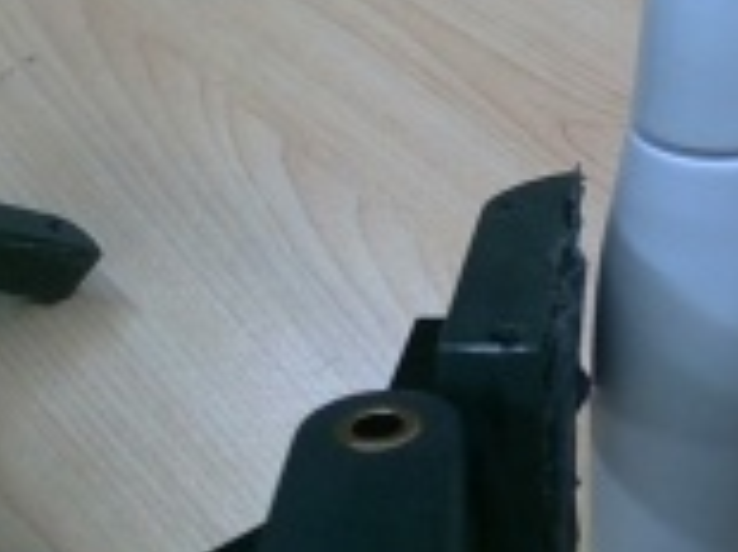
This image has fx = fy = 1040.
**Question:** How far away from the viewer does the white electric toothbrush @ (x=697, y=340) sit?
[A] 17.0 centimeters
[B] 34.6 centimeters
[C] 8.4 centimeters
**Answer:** C

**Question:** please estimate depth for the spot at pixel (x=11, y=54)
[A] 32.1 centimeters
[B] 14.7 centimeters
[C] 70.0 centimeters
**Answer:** A

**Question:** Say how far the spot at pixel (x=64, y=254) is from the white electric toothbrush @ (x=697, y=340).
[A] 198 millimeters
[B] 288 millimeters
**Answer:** A

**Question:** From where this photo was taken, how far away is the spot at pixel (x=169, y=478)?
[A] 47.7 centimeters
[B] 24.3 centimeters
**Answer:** B

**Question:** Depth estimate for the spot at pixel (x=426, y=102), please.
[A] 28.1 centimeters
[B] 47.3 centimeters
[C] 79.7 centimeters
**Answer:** A

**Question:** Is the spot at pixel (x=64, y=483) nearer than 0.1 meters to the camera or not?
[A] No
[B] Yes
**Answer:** A

